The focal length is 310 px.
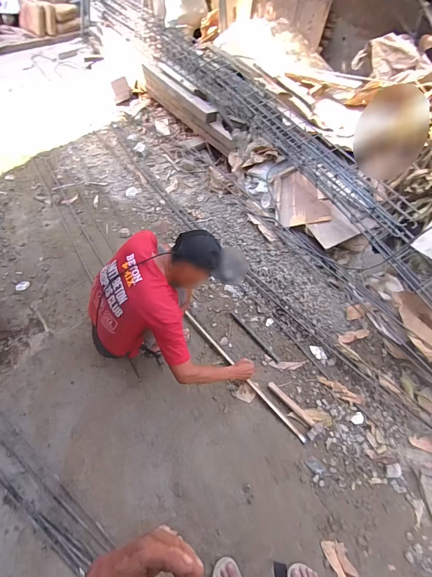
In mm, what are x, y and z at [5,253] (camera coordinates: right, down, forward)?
(-1521, -250, 2250)

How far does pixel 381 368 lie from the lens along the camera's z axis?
1506 millimetres

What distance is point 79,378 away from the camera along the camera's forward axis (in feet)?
5.25

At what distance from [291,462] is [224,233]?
4.504 feet

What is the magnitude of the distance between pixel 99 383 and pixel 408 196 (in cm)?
178.8

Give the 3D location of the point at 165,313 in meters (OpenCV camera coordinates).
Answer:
(-0.194, 0.096, 1.182)

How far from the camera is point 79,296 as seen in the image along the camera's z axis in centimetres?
195.8

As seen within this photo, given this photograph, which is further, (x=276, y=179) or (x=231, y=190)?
(x=231, y=190)

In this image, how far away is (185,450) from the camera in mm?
1393

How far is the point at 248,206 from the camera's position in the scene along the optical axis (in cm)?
207.4

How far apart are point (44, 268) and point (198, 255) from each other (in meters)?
1.45

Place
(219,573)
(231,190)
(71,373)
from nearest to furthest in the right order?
1. (219,573)
2. (71,373)
3. (231,190)

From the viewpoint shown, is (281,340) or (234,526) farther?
(281,340)

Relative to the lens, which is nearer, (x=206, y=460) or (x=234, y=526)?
(x=234, y=526)

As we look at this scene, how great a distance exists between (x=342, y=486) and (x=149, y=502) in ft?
2.62

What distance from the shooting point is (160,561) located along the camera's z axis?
26.7 cm

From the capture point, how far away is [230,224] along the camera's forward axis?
209.4cm

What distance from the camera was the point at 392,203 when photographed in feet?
5.11

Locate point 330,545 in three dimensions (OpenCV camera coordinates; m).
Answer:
(0.432, 0.969, 1.177)

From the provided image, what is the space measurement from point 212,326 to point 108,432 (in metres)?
0.74

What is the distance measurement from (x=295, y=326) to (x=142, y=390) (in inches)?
34.21

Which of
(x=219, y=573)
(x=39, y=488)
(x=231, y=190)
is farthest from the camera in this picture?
(x=231, y=190)

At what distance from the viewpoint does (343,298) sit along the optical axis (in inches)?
66.80
